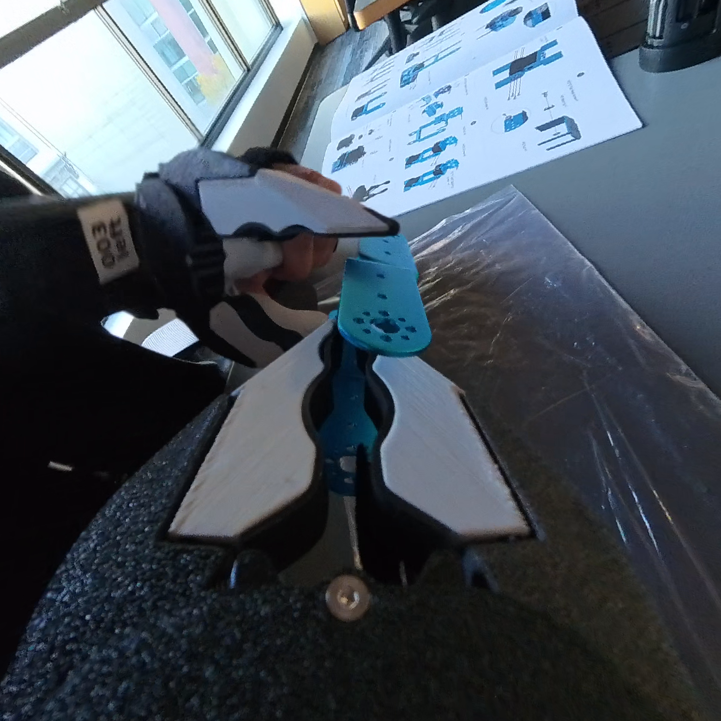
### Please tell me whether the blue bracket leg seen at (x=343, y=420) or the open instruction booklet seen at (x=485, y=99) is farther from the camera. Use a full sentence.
Of the blue bracket leg seen at (x=343, y=420) and the open instruction booklet seen at (x=485, y=99), the one with the larger depth is the open instruction booklet.

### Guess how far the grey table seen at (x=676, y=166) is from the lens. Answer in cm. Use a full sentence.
Measured from the camera, the grey table seen at (x=676, y=166) is 23.1cm away.

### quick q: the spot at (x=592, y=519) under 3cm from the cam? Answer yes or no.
No.

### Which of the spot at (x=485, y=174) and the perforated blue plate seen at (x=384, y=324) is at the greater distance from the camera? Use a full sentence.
Of the pair the spot at (x=485, y=174) and the perforated blue plate seen at (x=384, y=324), the one farther out is the spot at (x=485, y=174).

